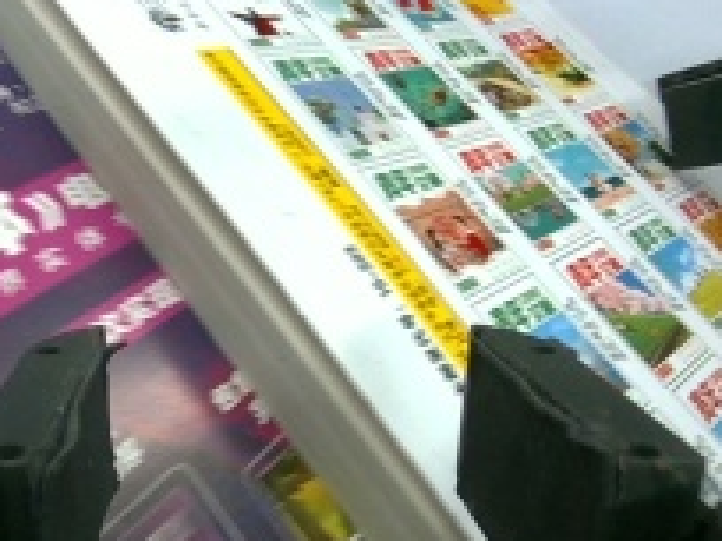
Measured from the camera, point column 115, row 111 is 14.9 centimeters away.
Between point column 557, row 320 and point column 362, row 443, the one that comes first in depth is point column 362, row 443.
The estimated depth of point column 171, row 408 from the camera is 13.5 centimeters.
